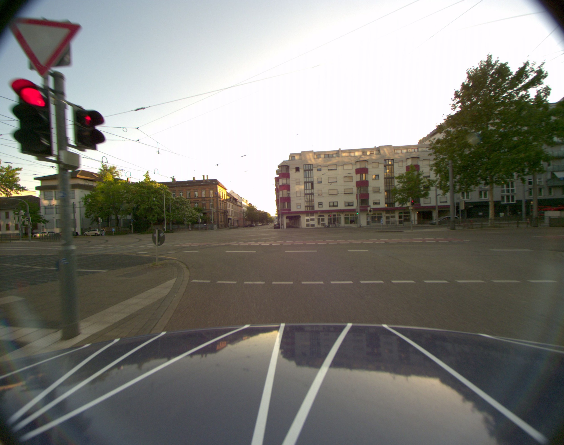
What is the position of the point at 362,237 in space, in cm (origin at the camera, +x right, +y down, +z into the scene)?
(653, 103, 1624)

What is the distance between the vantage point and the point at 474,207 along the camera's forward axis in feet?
138

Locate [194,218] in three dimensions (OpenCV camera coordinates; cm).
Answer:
(-2392, -162, 5350)

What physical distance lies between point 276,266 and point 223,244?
27.4 ft

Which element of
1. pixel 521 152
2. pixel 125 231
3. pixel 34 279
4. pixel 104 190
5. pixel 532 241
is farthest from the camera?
pixel 125 231

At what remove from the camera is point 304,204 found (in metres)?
45.3

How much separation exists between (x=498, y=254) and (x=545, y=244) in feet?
14.9

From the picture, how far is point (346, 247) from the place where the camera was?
11320 mm

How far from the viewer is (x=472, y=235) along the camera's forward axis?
48.3 feet

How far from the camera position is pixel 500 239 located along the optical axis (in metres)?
12.2

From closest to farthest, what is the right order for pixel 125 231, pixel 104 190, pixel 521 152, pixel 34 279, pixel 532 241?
pixel 34 279, pixel 532 241, pixel 521 152, pixel 104 190, pixel 125 231

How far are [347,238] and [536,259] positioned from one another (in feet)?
31.2

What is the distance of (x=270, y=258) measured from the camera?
8.61 metres

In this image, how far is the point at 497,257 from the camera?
310 inches

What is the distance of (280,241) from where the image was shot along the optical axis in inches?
658

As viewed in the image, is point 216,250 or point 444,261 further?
point 216,250

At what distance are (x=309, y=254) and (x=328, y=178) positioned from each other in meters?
38.0

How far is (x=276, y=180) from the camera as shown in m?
49.6

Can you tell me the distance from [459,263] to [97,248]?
869 inches

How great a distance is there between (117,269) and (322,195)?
4143 cm

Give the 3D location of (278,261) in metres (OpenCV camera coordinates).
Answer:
(-0.20, 1.50, 7.99)

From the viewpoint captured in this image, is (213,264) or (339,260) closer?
(213,264)

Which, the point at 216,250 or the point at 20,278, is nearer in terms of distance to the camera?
the point at 20,278
